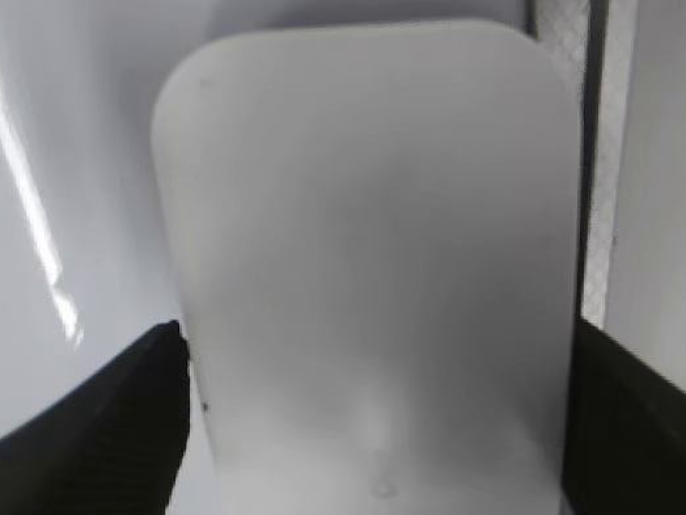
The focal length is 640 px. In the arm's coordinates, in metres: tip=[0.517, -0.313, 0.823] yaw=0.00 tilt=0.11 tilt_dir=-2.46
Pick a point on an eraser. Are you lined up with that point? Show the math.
Eraser: pixel (368, 275)
Spot straight below the gripper: (364, 361)
Offset right in the image ≈ 0.001 m
Offset up in the image ≈ 0.028 m
Image right, in the arm's axes = (cos(yaw), sin(yaw)) = (cos(0.00), sin(0.00)) = (1.000, 0.000)
Image up, in the arm's axes = (-sin(yaw), cos(yaw)) = (0.000, 1.000)
Move = offset right × image right + offset up × image up = 0.001 × (1.000, 0.000) + 0.028 × (0.000, 1.000) = (0.001, 0.028) m
Target = tip + move = (0.517, -0.313) + (0.001, 0.028) = (0.518, -0.285) m
Length of the move = √(0.001² + 0.028²) = 0.028 m
Lined up (within 0.02 m)? 0.028 ≥ 0.02, so no
